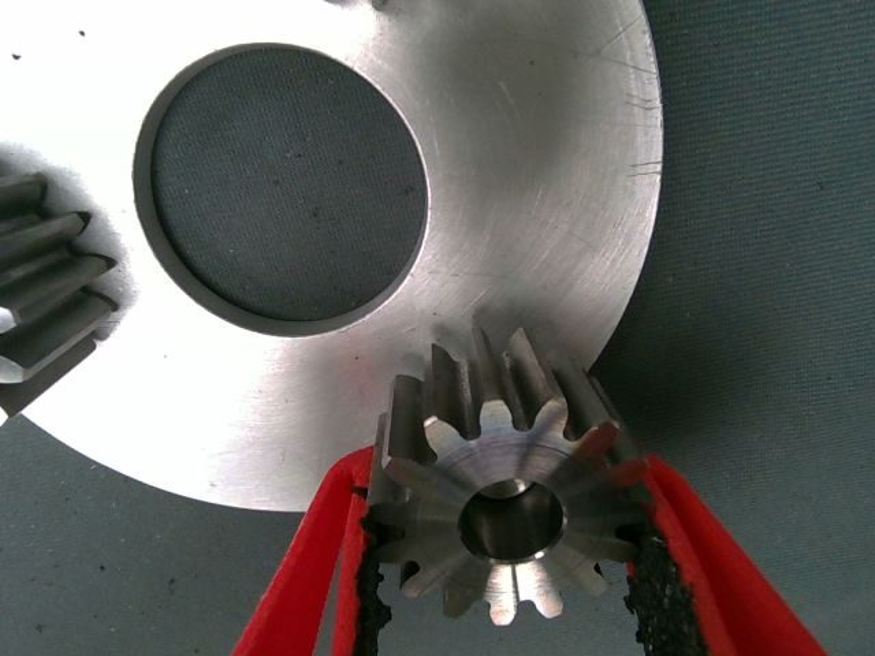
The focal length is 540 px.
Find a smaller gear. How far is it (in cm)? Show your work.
Location: (498, 513)
Edge pixels: (492, 617), (527, 337)
Span in pixels = √((527 − 492)² + (617 − 337)²) = 282 px
Actual span ≈ 4.6 cm
Depth = focal length × actual span / span in pixels = 540 × 4.6 / 282 = 8.8 cm
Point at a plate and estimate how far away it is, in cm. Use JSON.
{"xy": [547, 205], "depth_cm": 9.8}
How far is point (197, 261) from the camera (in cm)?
10.2
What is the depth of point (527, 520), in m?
0.083
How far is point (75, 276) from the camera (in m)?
0.085
